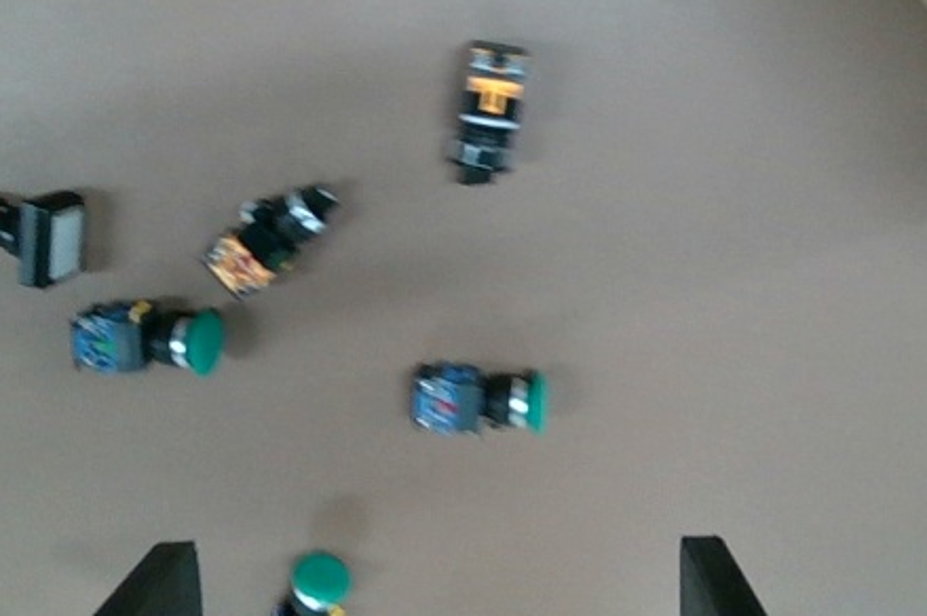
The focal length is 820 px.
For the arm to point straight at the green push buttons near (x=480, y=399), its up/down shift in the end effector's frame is 7 centimetres down.
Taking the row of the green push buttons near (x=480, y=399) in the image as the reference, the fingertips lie below it.
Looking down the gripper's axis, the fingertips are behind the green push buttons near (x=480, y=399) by 32 centimetres.
